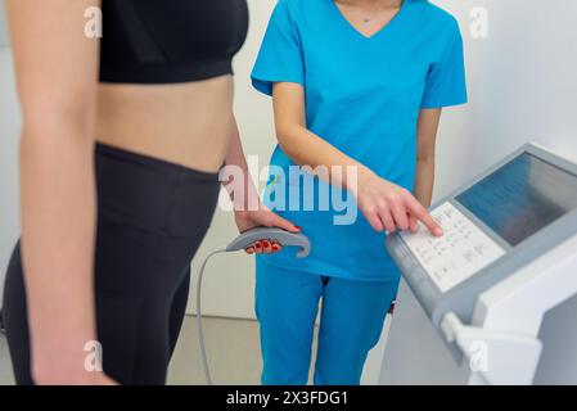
I want to know how far the spot at pixel x=549, y=134 is from the camera.
A) 3.68 metres
B) 1.74 metres
C) 7.79 metres

B) 1.74 metres

From the camera, how far is the blue scrubs pant?
A) 2.14 metres
B) 4.30 metres
C) 17.43 metres
D) 8.66 metres

A) 2.14 metres

Which is farther from the spot the photo was taken from, the spot at pixel x=176, y=247 or the spot at pixel x=53, y=293?
A) the spot at pixel x=176, y=247
B) the spot at pixel x=53, y=293

A) the spot at pixel x=176, y=247

How far is the blue scrubs pant seen at x=334, y=330 located from the spot at pixel x=53, y=293?
A) 0.53 metres
B) 2.42 metres
C) 1.13 metres

C) 1.13 metres

From where this photo was taken, how far away is the spot at pixel x=86, y=217?
A) 4.32 metres
B) 1.15 metres
C) 2.78 metres
D) 1.79 metres

B) 1.15 metres

If you measured straight from the spot at pixel x=176, y=247 to the spot at pixel x=86, y=217 with a ruler, what would you get?
A) 0.13 metres
B) 0.87 metres
C) 0.24 metres
D) 0.46 metres

C) 0.24 metres

